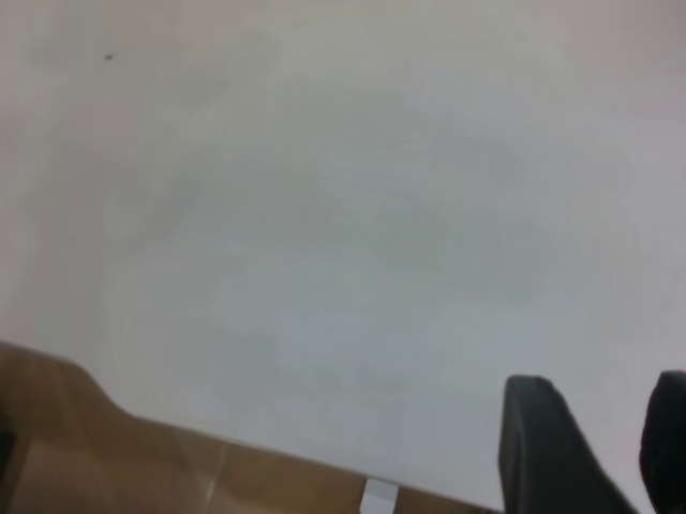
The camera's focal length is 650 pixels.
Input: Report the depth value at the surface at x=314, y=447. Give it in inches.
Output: 17.4 in
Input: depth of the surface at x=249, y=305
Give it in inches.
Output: 18.6 in
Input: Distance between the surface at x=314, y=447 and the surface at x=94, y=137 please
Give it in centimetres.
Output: 29.2 cm
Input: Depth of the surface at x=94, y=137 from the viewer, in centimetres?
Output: 51.3 cm
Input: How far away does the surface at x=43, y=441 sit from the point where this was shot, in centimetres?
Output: 122.1 cm
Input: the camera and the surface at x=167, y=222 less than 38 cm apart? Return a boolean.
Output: False
